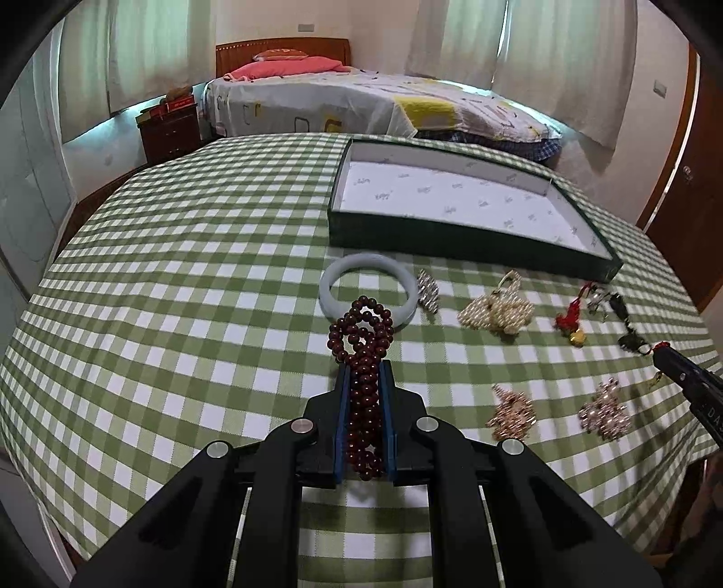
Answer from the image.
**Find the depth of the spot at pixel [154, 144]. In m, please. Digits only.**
1.274

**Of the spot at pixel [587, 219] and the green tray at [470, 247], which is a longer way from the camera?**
spot at pixel [587, 219]

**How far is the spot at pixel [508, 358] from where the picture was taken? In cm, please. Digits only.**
16.9

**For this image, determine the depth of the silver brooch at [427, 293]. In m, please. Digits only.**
0.193

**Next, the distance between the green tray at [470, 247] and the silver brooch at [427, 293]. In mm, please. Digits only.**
65

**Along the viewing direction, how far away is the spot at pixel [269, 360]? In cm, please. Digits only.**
15.7

